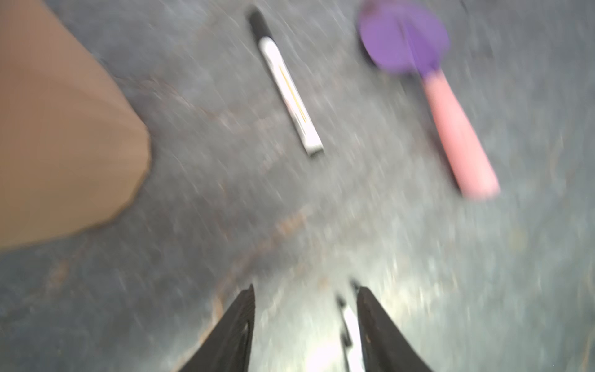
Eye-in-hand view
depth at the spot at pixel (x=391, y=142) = 19.1 centimeters
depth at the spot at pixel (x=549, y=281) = 18.4 centimeters
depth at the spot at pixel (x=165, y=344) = 14.7 centimeters
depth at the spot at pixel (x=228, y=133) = 17.8 centimeters
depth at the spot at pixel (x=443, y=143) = 18.2 centimeters
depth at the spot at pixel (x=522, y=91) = 21.7 centimeters
